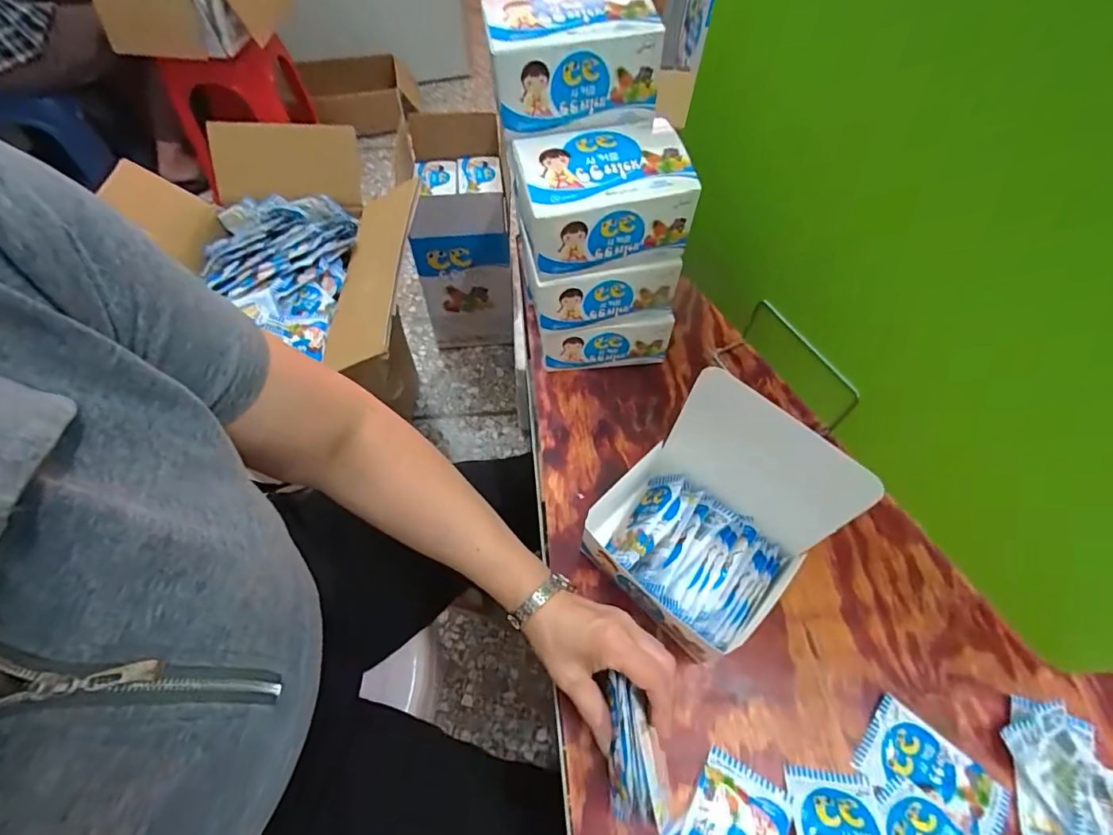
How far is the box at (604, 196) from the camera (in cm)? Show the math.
Endpoints: (516, 210), (700, 184)
Actual size ≈ 16.8 cm
Apparent size = sqrt((700 - 516)^2 + (210 - 184)^2) = 186 px
Focal length ≈ 500 px
Distance from the camera = focal length * actual size / apparent size = 500 * 16.8 / 186 = 45.2 cm
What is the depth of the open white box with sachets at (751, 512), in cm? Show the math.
Endpoints: (807, 426), (638, 605)
Actual size ≈ 19.3 cm
Apparent size = sqrt((807 - 638)^2 + (605 - 426)^2) = 246 px
Distance from the camera = focal length * actual size / apparent size = 500 * 19.3 / 246 = 39.2 cm
